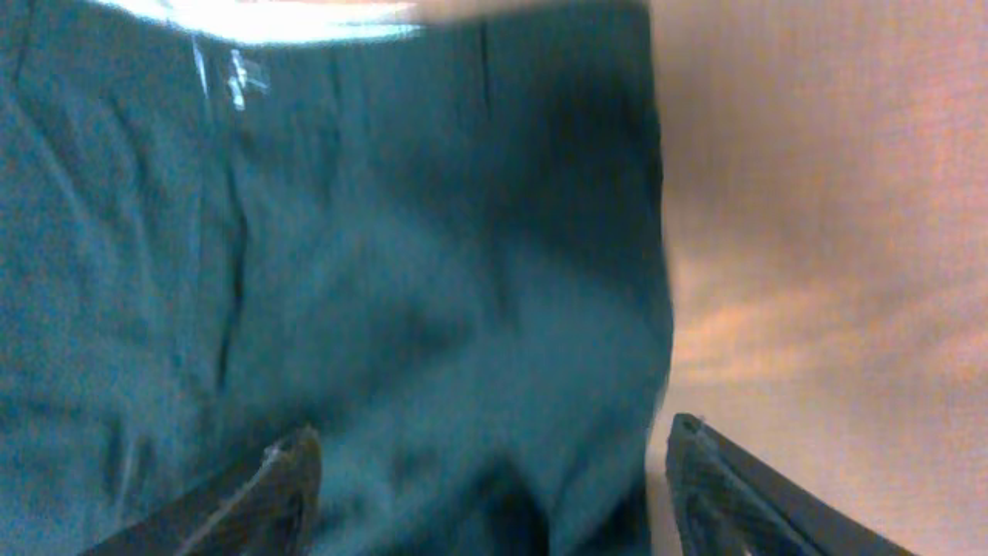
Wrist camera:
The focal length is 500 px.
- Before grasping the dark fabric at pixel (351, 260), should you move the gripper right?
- nope
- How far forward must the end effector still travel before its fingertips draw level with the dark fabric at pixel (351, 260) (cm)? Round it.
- 15 cm along the approach axis.
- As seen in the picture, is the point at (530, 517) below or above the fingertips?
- The point at (530, 517) appears below the fingertips in the picture.
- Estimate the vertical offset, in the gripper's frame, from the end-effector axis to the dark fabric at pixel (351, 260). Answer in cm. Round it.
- Move 2 cm down.
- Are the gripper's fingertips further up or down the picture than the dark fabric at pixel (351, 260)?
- The gripper's fingertips are further down in the picture.
